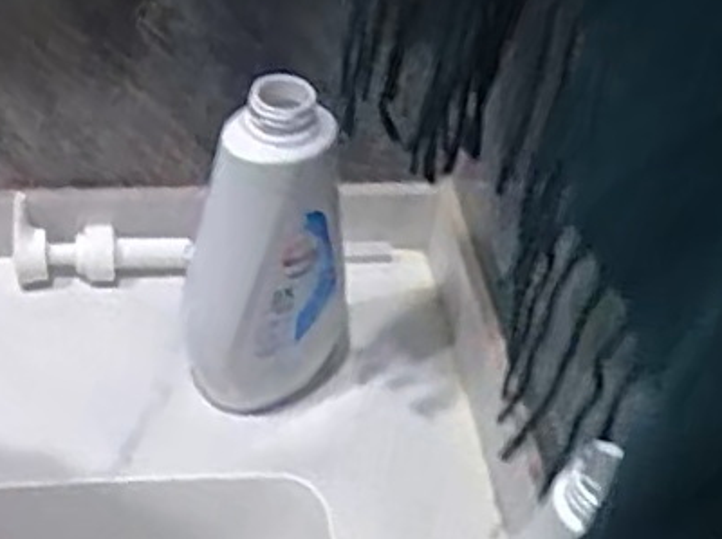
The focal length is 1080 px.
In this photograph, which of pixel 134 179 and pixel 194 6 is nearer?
pixel 194 6

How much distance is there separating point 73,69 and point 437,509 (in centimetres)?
32.6

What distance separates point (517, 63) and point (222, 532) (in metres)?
0.296

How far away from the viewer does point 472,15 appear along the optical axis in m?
0.533

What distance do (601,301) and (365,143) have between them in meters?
0.307

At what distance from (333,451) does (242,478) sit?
0.064 m

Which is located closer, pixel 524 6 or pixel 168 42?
pixel 524 6

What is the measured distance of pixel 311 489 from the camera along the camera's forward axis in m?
0.596

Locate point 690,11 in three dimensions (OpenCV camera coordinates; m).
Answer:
(0.123, -0.096, 0.437)

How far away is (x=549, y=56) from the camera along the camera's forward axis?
1.733 feet

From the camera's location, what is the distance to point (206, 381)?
625 mm

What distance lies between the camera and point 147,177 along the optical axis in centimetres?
67.4

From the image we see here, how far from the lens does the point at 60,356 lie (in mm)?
655

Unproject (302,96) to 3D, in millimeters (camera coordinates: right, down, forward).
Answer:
(-28, -80, 516)

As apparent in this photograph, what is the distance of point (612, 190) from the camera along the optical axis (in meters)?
0.377

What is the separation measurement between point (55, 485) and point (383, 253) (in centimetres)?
27.5

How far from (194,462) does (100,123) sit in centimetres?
20.9

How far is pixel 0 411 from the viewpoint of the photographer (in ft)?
2.077

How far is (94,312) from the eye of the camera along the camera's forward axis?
672mm

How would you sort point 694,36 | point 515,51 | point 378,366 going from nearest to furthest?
point 694,36
point 515,51
point 378,366

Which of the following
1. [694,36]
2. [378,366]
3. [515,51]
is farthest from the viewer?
[378,366]

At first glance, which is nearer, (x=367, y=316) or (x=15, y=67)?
(x=15, y=67)

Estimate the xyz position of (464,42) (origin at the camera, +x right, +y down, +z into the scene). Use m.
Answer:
(0.050, -0.111, 0.560)
